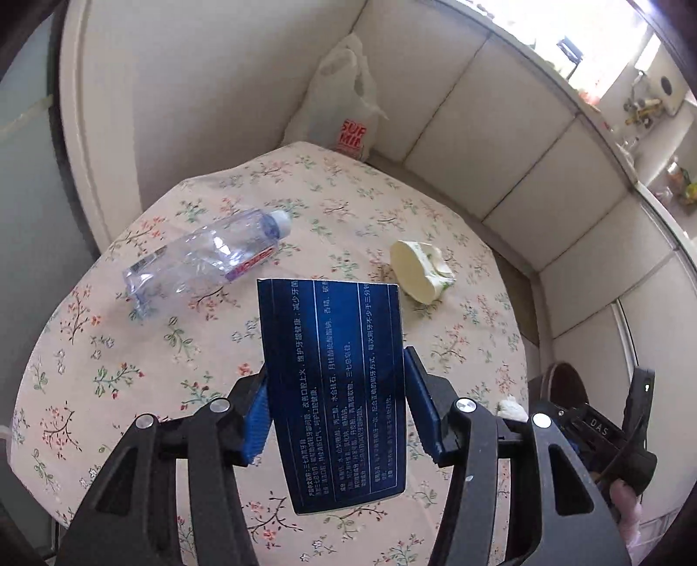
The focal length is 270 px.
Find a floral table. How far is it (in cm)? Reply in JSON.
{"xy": [131, 374], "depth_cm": 16.9}
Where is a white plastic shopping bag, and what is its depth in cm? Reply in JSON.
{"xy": [343, 109], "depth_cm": 66.4}
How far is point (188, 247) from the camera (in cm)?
20.8
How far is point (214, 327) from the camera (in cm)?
22.6
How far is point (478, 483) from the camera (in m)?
0.044
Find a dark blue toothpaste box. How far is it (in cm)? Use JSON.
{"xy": [334, 383], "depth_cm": 9.6}
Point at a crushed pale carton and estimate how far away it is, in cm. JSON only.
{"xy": [420, 272], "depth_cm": 31.6}
